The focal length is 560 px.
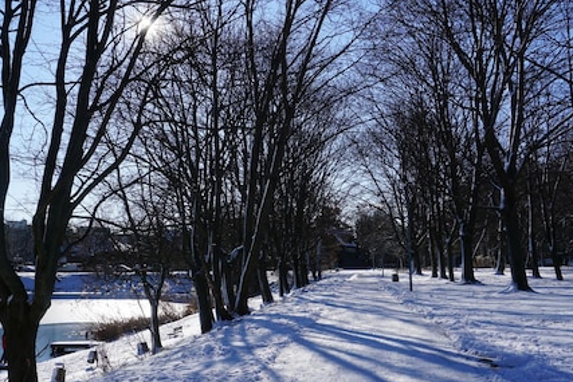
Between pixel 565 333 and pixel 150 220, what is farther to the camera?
pixel 150 220

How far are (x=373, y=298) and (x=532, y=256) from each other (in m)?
14.6

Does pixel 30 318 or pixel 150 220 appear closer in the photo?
pixel 30 318

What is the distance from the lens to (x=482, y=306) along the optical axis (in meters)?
13.8

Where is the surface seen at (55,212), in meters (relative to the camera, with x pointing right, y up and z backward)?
(-3.28, -0.30, -8.06)

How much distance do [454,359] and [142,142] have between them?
1156cm

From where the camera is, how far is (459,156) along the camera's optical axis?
89.5ft

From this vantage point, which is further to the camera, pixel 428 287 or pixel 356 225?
pixel 356 225

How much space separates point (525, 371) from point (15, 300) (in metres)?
6.59

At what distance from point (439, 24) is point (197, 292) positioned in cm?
1159

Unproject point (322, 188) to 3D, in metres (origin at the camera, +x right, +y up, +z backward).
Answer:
(2.44, 0.19, -37.80)

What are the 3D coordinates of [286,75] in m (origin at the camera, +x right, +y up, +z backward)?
(0.00, 2.90, -14.11)

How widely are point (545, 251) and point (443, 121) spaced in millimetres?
48503

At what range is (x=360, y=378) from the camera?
6250 mm

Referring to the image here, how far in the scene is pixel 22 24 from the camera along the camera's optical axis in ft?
26.4

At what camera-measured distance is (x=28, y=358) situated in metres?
8.00

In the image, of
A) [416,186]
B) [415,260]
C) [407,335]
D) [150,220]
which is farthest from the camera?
[415,260]

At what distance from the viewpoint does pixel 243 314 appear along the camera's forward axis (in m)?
15.3

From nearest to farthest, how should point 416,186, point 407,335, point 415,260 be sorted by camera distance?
point 407,335 < point 416,186 < point 415,260

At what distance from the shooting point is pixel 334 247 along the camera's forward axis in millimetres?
75069

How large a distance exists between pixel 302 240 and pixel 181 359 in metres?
27.2

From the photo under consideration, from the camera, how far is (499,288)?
20373 mm

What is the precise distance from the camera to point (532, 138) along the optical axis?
22.2 m
